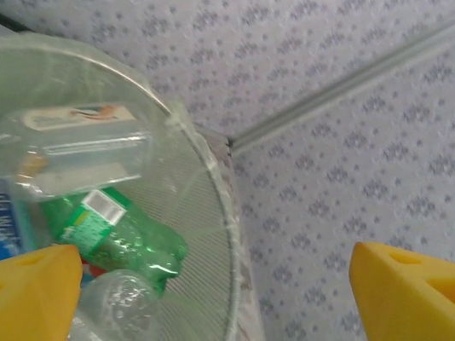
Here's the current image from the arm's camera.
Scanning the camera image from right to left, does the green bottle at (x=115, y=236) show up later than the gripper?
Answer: Yes.
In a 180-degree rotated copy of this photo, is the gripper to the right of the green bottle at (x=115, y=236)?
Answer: No.
